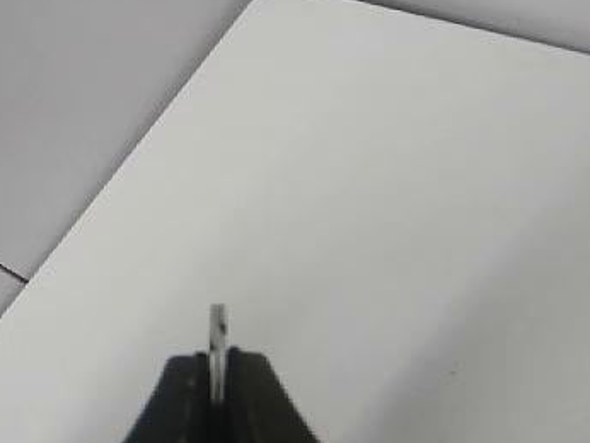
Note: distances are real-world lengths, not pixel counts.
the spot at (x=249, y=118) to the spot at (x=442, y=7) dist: 15.5 centimetres.
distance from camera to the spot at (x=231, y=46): 69.6 centimetres.
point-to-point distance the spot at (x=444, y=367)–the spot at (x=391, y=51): 23.6 centimetres.
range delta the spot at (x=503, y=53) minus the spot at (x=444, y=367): 9.1 centimetres.
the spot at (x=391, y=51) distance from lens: 53.3 centimetres.
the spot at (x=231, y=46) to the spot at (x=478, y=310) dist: 39.4 centimetres.
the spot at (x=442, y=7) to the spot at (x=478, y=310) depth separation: 15.8 centimetres.
